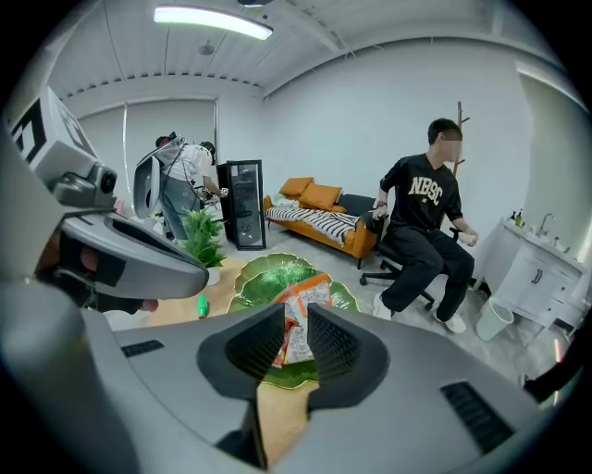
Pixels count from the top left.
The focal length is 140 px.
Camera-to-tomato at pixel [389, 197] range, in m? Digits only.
Tomato not visible.

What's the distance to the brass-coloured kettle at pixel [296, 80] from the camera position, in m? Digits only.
No brass-coloured kettle visible.

